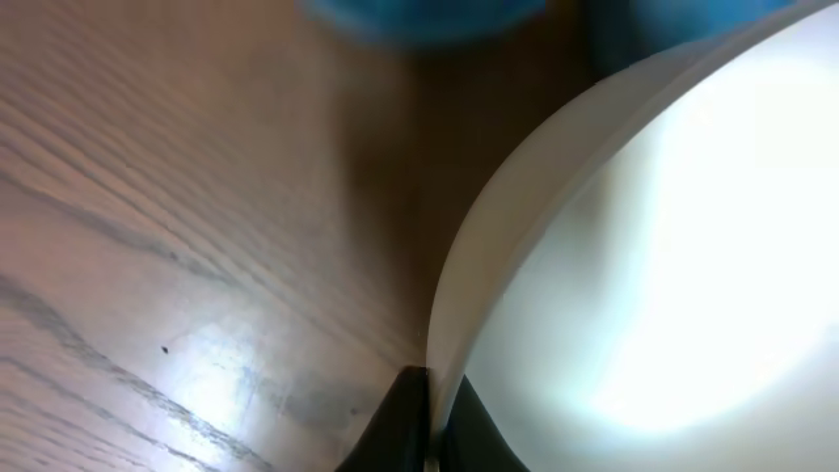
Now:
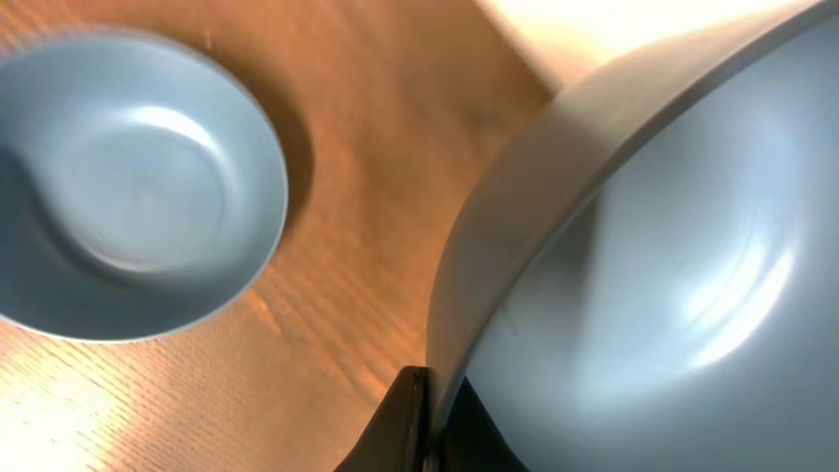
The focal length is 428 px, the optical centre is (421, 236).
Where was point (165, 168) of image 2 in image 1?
out of view
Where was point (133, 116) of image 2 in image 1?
out of view
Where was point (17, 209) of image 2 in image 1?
out of view
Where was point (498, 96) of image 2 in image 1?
out of view
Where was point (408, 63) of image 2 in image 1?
out of view
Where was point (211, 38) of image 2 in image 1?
out of view
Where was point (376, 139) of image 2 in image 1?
out of view
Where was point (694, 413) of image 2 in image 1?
out of view
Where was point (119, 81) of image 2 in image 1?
out of view
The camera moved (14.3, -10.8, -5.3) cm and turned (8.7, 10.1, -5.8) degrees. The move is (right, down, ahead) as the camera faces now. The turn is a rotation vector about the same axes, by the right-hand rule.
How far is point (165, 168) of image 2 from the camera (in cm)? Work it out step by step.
Match in image 1: out of view, so can't triangulate
Estimated depth ≈ 29.3 cm
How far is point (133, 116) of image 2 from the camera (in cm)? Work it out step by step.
Match in image 1: out of view, so can't triangulate
Estimated depth ≈ 28.4 cm
